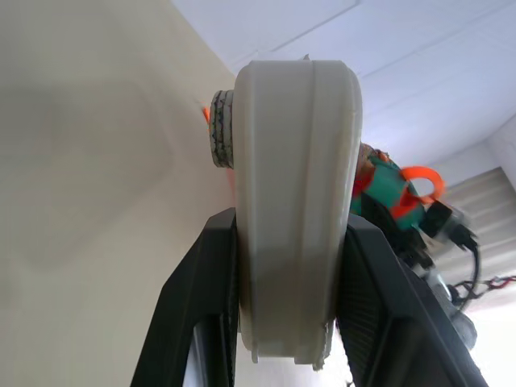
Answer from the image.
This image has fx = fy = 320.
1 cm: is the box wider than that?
yes

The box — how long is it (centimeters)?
7.8 cm

